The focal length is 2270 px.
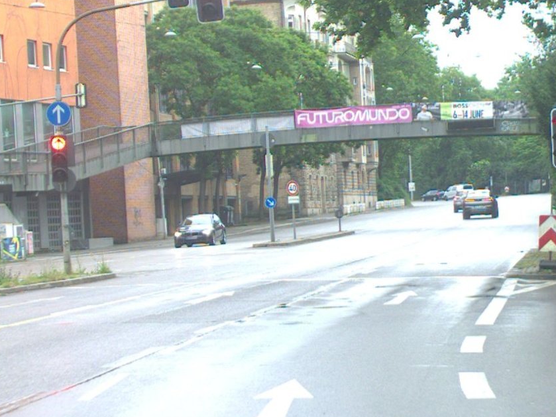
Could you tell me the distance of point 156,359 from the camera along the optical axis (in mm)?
23503

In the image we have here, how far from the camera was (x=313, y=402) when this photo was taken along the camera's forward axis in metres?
18.2

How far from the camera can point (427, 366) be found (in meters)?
22.0

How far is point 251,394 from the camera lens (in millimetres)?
18927
